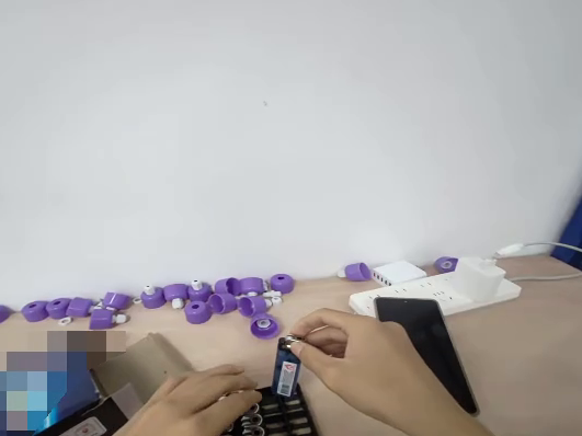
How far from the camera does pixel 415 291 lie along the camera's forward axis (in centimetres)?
51.6

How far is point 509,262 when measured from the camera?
63.7 cm

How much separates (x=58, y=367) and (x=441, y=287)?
0.526m

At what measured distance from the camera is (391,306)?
1.518 feet

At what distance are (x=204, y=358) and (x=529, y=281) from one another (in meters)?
0.512

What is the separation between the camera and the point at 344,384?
9.12 inches

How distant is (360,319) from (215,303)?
29.3 centimetres

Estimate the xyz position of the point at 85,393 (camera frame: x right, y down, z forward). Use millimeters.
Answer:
(-193, 219, 288)

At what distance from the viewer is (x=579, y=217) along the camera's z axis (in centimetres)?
60.9

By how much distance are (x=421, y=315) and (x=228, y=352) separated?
25.7 centimetres

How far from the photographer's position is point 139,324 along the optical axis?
1.554 ft

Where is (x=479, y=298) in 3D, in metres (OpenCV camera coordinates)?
(0.249, 0.144, 0.495)

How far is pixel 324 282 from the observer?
0.591 metres

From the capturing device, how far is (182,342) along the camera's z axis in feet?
1.471

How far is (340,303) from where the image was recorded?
0.546 metres

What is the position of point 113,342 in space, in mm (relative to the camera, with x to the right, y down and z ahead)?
(-243, 227, 429)
